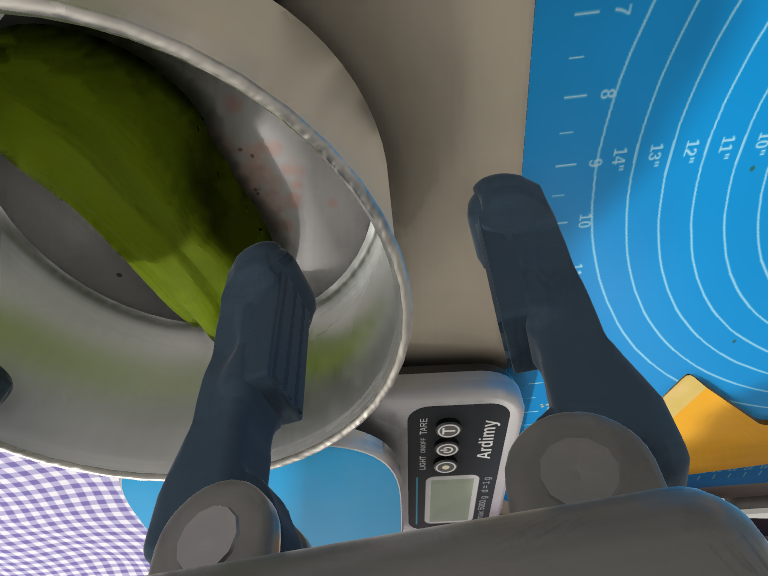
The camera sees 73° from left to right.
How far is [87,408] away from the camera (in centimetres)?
19.1

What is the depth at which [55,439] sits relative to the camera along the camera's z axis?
178 mm

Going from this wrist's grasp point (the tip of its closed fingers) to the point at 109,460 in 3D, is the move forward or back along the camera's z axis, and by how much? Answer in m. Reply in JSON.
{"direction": "forward", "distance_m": 0.060}

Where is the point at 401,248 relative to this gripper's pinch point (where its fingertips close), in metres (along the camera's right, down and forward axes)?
(0.007, -0.007, 0.089)

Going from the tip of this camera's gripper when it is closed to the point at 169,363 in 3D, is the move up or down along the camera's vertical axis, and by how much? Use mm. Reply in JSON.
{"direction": "down", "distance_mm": 41}

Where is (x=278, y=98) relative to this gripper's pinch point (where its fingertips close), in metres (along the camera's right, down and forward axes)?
(-0.022, -0.030, -0.018)

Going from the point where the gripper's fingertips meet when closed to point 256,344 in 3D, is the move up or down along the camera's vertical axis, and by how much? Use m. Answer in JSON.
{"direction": "down", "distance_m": 0.020}

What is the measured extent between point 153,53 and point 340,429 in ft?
0.433

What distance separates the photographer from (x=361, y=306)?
0.642ft

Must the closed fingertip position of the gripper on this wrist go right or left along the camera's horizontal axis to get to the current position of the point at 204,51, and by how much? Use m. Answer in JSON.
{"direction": "left", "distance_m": 0.035}

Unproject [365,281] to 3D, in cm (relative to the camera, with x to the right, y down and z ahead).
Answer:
(-0.7, -0.3, 20.2)

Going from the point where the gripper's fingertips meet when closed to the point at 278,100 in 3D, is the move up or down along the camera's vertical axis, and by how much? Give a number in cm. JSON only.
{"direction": "up", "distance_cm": 2.7}

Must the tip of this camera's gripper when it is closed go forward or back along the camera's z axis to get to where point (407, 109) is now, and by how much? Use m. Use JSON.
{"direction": "forward", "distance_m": 0.051}

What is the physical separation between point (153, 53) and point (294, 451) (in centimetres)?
13.6

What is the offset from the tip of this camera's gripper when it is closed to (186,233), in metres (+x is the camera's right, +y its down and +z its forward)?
(-0.061, -0.008, 0.036)

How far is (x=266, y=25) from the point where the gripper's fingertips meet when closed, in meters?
0.065

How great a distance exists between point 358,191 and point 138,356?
15.3cm

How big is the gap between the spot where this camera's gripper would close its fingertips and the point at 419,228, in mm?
86

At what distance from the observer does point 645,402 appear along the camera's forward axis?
0.222 ft

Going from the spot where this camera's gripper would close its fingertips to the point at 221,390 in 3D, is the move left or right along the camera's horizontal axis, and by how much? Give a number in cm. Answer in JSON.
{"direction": "left", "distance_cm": 3.0}
